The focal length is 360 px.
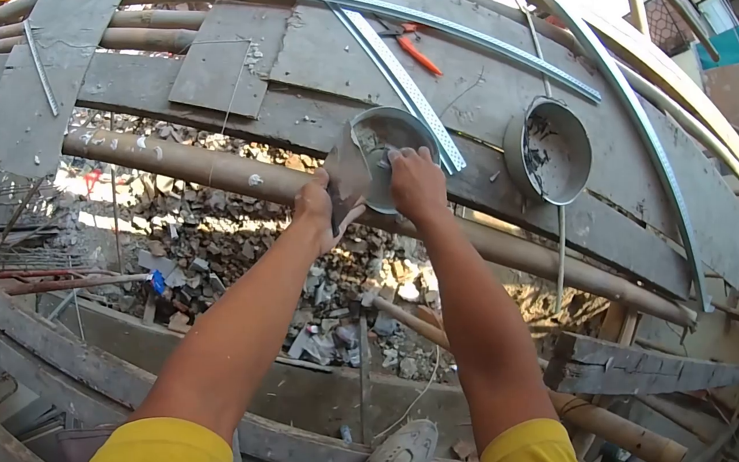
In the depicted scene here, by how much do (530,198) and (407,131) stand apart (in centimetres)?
27.6

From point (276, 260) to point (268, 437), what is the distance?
0.398 meters

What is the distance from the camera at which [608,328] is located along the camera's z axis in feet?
2.630

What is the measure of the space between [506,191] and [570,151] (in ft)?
0.651

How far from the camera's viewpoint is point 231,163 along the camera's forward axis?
56.8 cm

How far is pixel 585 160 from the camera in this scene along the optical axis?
662 millimetres

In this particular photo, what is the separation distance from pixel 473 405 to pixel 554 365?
47.0 centimetres

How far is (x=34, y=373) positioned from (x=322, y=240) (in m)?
0.681

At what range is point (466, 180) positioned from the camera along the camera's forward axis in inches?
24.97

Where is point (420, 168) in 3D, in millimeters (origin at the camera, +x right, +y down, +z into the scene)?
(72, -87, 491)

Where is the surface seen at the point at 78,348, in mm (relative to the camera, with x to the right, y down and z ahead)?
(-551, 227, 482)

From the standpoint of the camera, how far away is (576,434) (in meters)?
0.745

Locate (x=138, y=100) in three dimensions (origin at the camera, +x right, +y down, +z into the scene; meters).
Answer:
(-0.421, -0.257, 0.528)

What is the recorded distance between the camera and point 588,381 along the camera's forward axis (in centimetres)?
63.7

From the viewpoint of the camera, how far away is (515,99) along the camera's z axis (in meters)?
0.644

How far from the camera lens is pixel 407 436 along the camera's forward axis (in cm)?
60.1

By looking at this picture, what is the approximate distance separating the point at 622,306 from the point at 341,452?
78.2 cm

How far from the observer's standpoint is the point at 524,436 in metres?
0.223
